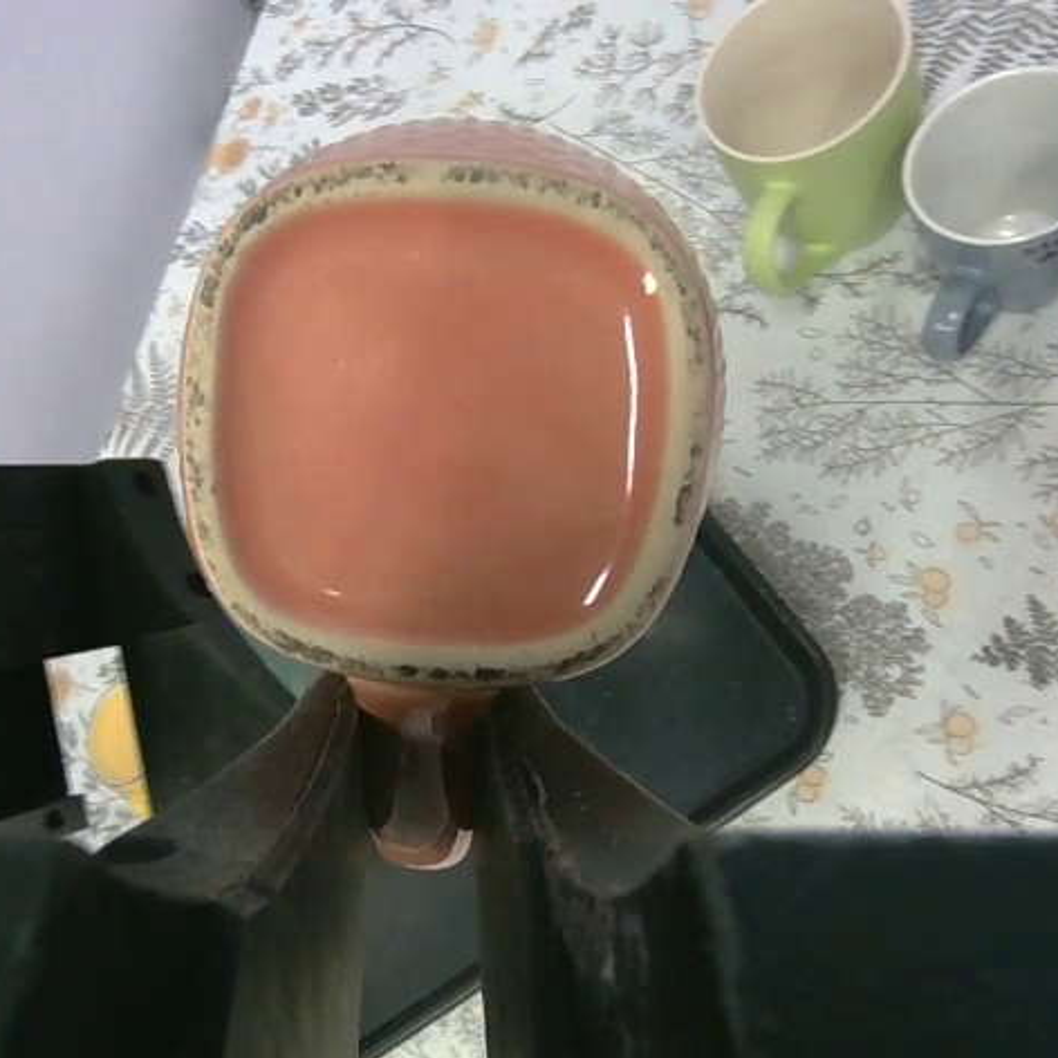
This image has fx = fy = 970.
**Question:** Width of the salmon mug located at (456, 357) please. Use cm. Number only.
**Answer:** 5.4

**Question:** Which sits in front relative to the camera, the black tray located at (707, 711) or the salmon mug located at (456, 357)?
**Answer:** salmon mug

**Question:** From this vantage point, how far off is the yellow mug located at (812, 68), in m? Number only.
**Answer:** 0.409

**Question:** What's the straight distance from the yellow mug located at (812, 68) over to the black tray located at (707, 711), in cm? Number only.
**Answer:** 28.2

